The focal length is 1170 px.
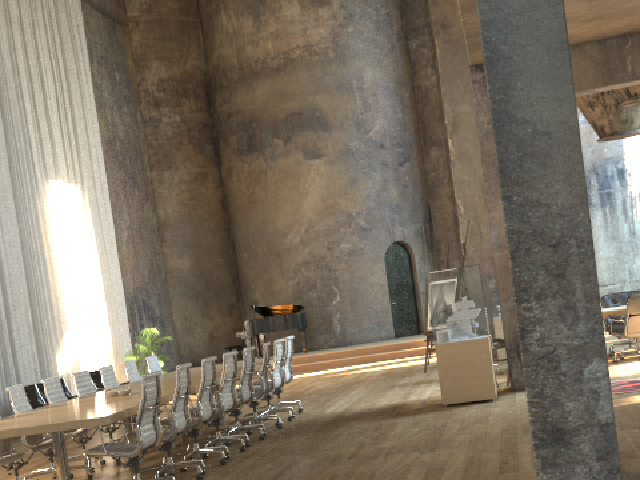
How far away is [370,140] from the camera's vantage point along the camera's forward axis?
28590 mm

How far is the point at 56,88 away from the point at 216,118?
7.67m

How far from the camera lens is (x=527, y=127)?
22.1 ft

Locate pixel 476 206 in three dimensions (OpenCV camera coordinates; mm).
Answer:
(2700, -547, 21307)

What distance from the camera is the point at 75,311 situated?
2195cm

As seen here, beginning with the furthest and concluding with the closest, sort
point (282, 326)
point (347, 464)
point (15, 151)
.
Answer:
point (282, 326) > point (15, 151) > point (347, 464)

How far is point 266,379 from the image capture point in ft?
45.9

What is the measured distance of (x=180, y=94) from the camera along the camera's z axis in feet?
97.9

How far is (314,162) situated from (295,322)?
12.9ft

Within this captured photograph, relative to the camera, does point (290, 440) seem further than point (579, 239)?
Yes

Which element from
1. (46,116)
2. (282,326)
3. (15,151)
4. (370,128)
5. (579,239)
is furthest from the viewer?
(370,128)

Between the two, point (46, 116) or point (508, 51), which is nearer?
point (508, 51)

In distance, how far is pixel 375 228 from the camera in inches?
1118

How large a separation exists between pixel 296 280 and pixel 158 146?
15.9ft

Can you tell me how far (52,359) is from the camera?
67.2 feet

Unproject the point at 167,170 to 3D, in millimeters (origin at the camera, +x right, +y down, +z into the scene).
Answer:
(-3786, -1726, 29363)

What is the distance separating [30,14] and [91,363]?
6.64 metres

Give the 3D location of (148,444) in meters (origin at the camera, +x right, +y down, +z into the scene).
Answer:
(-1.37, 1.63, 9.26)

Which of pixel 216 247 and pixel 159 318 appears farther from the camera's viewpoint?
pixel 216 247

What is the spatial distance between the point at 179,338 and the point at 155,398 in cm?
1980

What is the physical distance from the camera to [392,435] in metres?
11.4

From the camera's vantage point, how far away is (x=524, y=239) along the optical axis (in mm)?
6705

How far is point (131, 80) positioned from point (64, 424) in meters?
21.0
